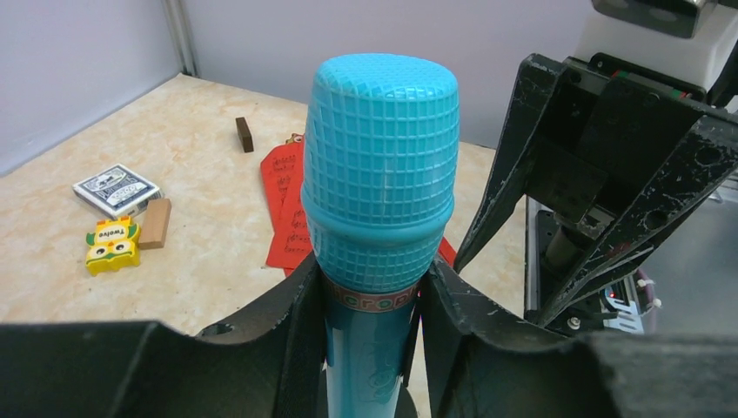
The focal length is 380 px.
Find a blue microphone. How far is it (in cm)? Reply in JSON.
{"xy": [383, 111], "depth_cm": 8.1}
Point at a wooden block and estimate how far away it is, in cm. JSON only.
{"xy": [152, 239], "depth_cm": 44.0}
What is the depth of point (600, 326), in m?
0.412
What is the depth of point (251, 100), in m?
0.719
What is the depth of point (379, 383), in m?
0.136
